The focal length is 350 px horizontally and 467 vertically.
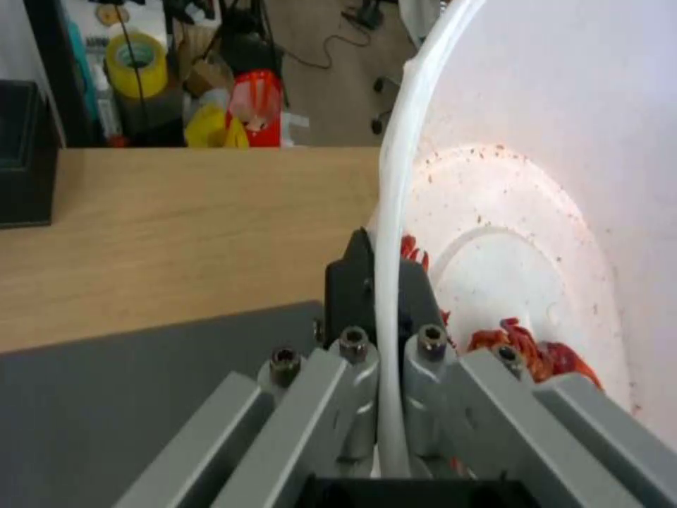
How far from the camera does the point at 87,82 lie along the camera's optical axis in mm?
794

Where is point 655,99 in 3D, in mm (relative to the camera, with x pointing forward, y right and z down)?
(185, 172, -63)

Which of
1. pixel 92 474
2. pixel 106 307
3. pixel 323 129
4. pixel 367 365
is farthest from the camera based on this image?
pixel 323 129

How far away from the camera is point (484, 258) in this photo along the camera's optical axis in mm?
204

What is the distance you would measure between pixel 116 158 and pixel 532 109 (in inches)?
24.59

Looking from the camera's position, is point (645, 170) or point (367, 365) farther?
point (645, 170)

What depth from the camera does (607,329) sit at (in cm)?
21.4

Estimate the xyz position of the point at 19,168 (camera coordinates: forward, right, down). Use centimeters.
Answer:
(42.3, -39.8, -8.1)

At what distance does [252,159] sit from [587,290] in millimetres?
577

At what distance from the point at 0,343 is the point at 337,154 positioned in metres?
0.585

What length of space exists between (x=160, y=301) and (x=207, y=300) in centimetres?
6.5

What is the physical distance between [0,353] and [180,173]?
1.004ft

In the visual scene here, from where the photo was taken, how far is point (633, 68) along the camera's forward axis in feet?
0.598

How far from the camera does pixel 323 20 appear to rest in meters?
2.518

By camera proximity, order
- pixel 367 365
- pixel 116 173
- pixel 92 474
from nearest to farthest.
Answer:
1. pixel 367 365
2. pixel 92 474
3. pixel 116 173

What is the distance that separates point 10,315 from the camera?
43.1 centimetres

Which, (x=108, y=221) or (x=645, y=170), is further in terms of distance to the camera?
(x=108, y=221)

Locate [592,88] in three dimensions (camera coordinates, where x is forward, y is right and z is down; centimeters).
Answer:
(19.3, 14.4, -7.1)

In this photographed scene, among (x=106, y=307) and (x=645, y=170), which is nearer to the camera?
(x=645, y=170)

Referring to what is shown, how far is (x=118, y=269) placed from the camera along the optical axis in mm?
497

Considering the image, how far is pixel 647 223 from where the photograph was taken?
0.205m

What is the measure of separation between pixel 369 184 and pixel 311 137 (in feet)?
4.130

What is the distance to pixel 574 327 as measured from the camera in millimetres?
210
